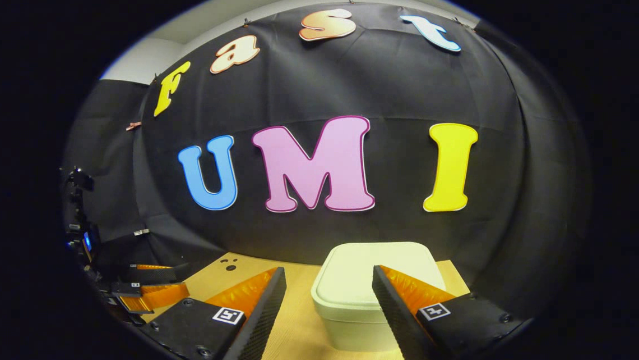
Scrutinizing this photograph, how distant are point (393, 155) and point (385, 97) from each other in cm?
18.3

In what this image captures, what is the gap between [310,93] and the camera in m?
0.458

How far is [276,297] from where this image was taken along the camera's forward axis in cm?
9.8

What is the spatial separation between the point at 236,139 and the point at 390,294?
60.2cm

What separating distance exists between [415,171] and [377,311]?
1.321ft

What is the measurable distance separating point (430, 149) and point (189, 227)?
3.562ft

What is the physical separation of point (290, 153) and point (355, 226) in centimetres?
32.1

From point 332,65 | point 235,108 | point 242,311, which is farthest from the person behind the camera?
point 235,108

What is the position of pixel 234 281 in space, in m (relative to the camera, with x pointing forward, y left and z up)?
(0.579, 0.366, -0.469)

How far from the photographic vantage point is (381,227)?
51.6 centimetres

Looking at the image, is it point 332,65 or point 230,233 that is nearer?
point 332,65

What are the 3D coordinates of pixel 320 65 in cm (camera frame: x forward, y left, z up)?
(43.1, 0.0, 38.8)

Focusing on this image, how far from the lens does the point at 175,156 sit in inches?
22.41

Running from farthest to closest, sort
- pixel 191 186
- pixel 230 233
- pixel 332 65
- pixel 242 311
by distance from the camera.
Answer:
pixel 230 233
pixel 191 186
pixel 332 65
pixel 242 311

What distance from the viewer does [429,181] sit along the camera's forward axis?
437 mm

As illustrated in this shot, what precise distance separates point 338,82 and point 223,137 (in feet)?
1.358

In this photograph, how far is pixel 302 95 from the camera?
0.464 meters

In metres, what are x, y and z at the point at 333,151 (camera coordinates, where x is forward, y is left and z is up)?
(0.481, -0.037, 0.088)

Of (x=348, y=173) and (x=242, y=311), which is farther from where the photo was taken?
(x=348, y=173)

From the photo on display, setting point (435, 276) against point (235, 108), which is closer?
point (435, 276)

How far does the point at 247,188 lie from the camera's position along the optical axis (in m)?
0.582

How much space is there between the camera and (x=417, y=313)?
0.056 m

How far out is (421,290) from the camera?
0.267 feet
